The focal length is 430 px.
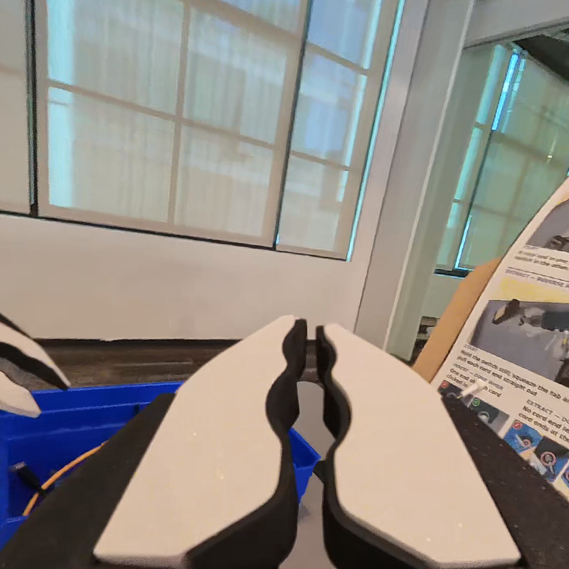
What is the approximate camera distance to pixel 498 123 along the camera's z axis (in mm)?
4329

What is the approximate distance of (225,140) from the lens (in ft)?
10.18

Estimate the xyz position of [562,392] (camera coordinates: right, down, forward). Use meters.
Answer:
(0.246, 0.098, 0.349)

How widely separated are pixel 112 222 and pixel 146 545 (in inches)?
117.79

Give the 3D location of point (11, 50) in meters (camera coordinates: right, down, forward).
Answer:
(-1.346, -1.115, 2.509)

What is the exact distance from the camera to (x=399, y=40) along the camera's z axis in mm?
3517

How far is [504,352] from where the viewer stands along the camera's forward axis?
40.5cm

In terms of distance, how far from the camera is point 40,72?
257.9 centimetres

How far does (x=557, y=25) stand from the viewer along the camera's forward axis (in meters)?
2.83

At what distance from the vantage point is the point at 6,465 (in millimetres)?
428

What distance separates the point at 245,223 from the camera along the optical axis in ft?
10.75

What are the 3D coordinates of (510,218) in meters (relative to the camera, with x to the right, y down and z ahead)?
(2.514, -0.649, 4.756)

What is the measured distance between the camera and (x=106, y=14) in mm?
2680
